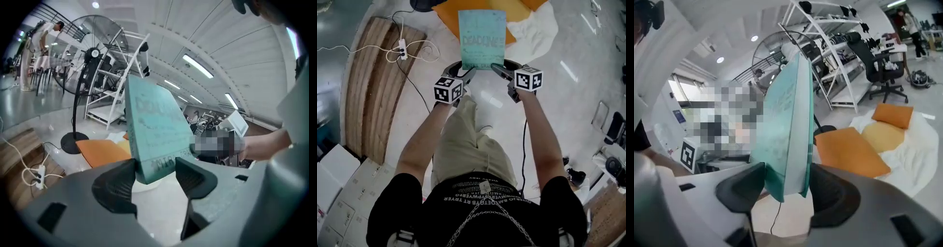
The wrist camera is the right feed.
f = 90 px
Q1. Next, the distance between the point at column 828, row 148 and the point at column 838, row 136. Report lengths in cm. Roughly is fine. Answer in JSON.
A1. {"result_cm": 16}

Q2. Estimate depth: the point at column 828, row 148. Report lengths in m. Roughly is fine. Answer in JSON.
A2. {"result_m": 0.60}

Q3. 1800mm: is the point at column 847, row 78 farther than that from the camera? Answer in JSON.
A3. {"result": false}

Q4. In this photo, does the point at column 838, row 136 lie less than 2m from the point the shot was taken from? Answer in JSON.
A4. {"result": true}

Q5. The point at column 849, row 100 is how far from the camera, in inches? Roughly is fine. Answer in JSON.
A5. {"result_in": 51}

